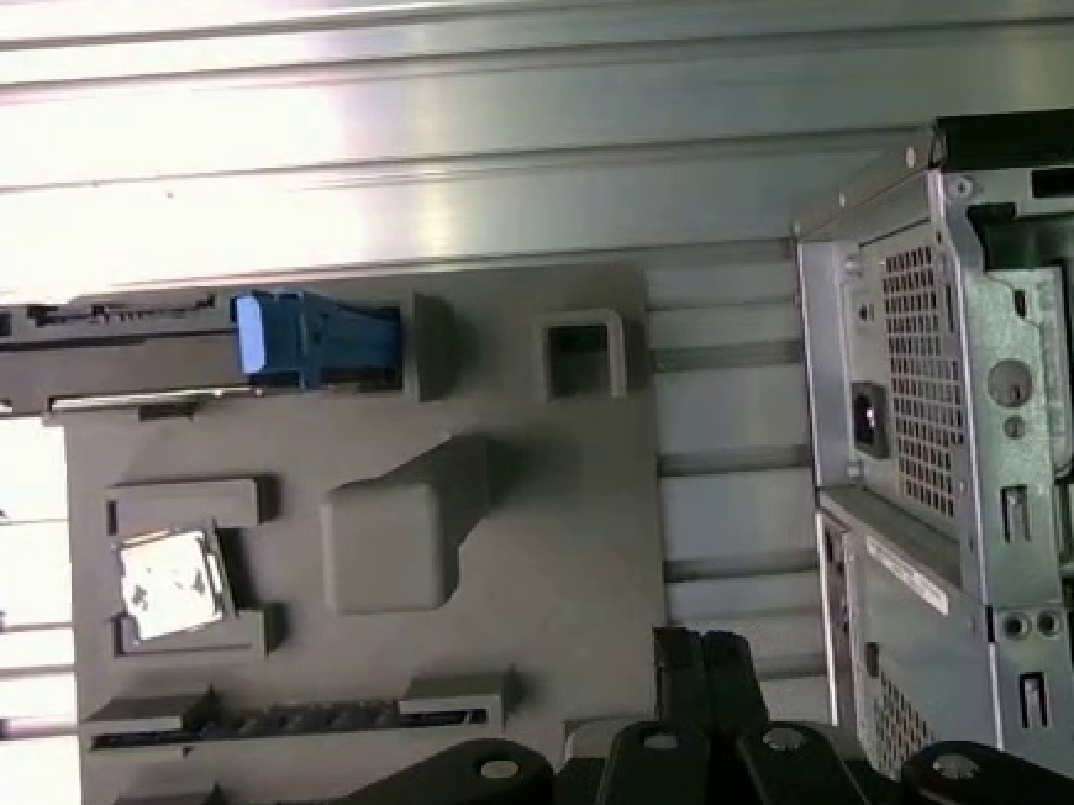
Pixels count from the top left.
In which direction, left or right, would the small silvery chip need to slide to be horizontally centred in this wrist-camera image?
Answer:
right
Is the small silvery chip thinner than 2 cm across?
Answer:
no
